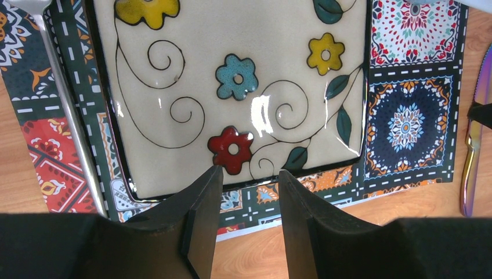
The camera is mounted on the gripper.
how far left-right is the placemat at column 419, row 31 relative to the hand 0.166 m to the right
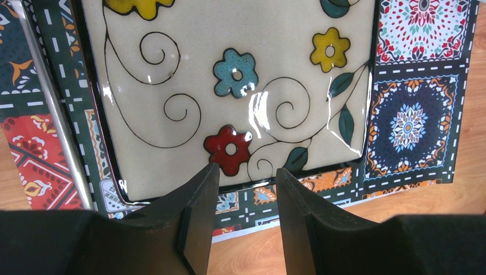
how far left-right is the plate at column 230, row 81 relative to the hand 0.014 m to the left
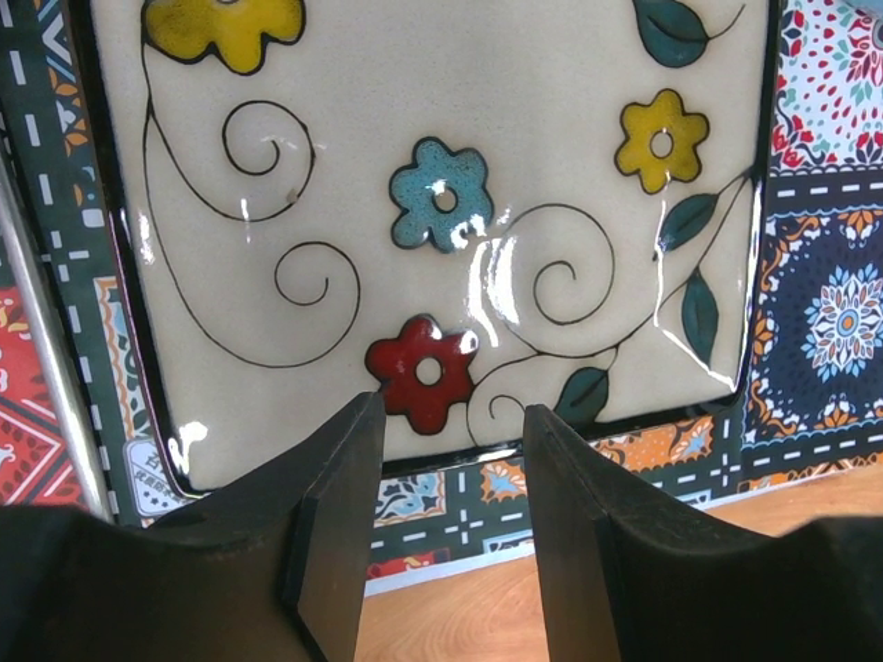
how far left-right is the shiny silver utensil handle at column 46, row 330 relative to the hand 0.121 m to the left
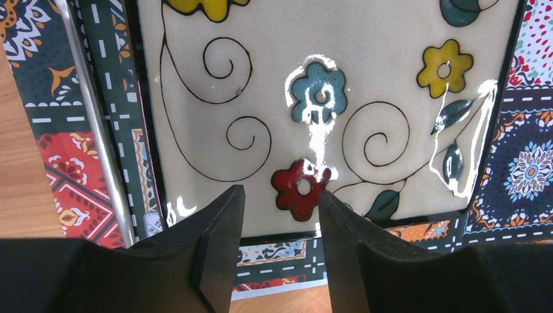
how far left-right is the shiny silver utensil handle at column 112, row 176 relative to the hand 0.096 m to the left
